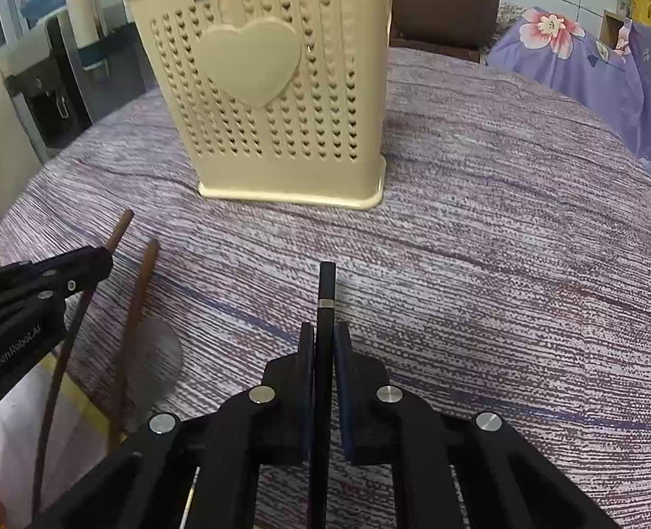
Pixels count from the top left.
**Question:** Less than 450 mm from the camera: is that where the round table near 506,226 is? True or false?
**Answer:** True.

**Question:** What distance separates the cream utensil holder near 270,85 from the camera? Use mm. A rough figure will do.
**Answer:** 143 mm.

**Question:** Who's closer to the camera, the loose brown chopstick near 133,325 or the spot at pixel 91,54?
**Answer:** The loose brown chopstick near 133,325.

**Question:** Give an estimate of the distance between the round table near 506,226 and the cream utensil holder near 270,85. Use mm. A rough figure will do.
**Answer:** 164 mm.

**Question:** How far does the spot at pixel 572,107 lie from the point of view of this shot? Use mm. A rough figure will do.
**Answer:** 288 mm.

**Question:** Give me the range from the camera to the spot at pixel 509,359. Use mm. A rough figure will do.
**Answer:** 132 mm.

